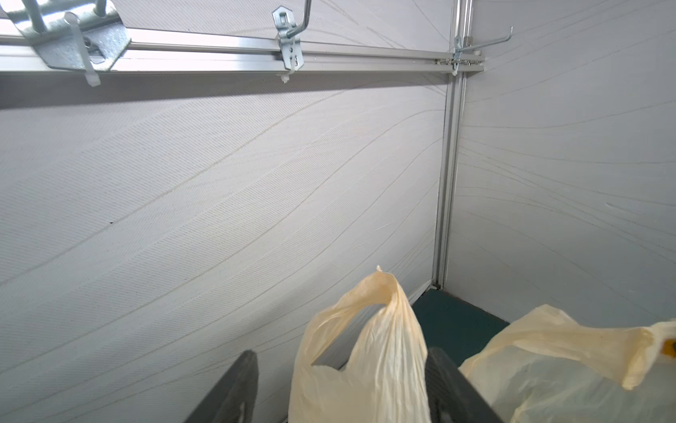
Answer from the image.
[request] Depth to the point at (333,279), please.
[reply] 49.4 cm
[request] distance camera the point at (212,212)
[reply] 31.4 cm
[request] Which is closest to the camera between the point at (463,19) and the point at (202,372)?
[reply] The point at (202,372)
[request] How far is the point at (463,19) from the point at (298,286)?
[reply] 60.9 cm
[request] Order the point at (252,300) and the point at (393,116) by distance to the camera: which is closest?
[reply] The point at (252,300)
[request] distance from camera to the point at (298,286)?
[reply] 43.6 cm
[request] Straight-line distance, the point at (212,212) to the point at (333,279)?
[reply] 25.4 cm
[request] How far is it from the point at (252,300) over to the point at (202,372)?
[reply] 10.2 cm
